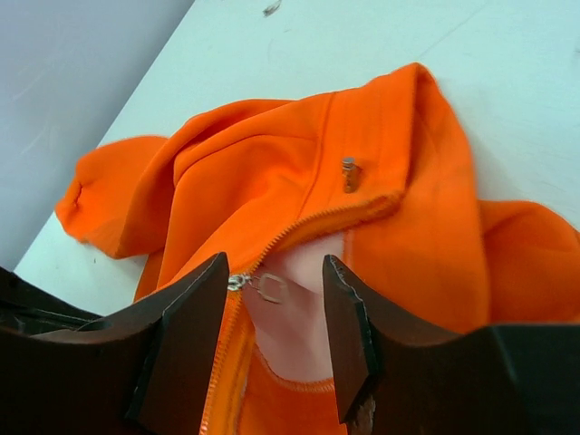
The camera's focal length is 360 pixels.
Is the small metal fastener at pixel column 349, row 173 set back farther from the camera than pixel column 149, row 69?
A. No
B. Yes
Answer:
A. No
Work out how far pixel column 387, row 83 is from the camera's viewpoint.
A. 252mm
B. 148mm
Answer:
A. 252mm
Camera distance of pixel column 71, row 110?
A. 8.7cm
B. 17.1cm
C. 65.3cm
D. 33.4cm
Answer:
C. 65.3cm
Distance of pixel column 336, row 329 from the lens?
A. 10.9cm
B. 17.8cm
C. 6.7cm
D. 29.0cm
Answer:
A. 10.9cm
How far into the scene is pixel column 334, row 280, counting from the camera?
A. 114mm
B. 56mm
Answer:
A. 114mm
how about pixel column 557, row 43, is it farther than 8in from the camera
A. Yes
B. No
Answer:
A. Yes
